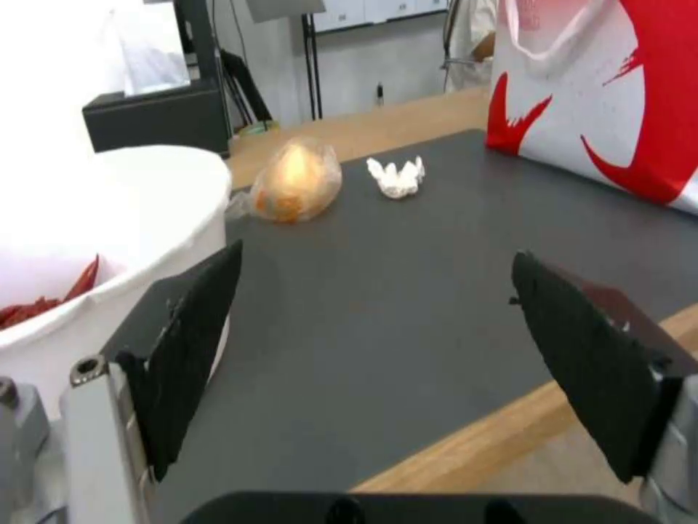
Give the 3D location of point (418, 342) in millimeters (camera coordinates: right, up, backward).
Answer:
(49, -41, -248)

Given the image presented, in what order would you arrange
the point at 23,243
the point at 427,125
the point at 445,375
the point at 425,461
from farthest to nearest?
the point at 427,125, the point at 23,243, the point at 445,375, the point at 425,461

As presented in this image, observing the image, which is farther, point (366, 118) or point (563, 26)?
point (366, 118)

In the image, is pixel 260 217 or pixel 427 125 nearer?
pixel 260 217

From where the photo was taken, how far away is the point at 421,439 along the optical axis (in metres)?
0.196

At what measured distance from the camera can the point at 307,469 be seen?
0.190 metres

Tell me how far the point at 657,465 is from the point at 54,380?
20.4cm

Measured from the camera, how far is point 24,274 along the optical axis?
0.907 ft

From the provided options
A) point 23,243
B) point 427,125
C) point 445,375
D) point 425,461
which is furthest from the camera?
point 427,125

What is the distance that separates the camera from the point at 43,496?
7.1 centimetres

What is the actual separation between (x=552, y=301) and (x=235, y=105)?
9.555 feet

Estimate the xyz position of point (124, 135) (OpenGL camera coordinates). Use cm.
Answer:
(-35.1, 15.1, -55.2)

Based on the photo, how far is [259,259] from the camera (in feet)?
1.144

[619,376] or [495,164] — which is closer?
[619,376]

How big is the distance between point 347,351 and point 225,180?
0.120 m

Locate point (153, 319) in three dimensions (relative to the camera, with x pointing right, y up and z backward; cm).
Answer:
(-4.7, -1.0, -8.6)

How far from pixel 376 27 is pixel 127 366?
143.75 inches

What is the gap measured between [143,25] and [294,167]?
369 mm

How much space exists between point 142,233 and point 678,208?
0.498 m

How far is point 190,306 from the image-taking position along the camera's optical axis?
3.65 inches

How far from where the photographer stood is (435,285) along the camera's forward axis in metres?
0.291

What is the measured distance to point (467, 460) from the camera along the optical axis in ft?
0.616

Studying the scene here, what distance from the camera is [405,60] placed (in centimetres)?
351.3
